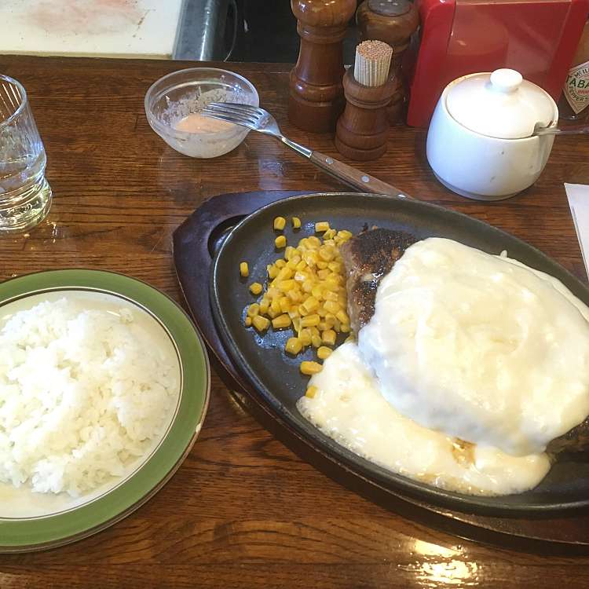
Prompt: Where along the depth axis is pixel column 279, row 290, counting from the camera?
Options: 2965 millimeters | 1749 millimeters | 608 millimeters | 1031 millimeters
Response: 608 millimeters

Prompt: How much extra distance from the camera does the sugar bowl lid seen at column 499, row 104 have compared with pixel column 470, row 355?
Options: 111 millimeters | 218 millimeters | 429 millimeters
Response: 111 millimeters

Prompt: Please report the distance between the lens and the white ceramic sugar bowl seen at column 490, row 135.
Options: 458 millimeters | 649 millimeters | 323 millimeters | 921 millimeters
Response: 649 millimeters

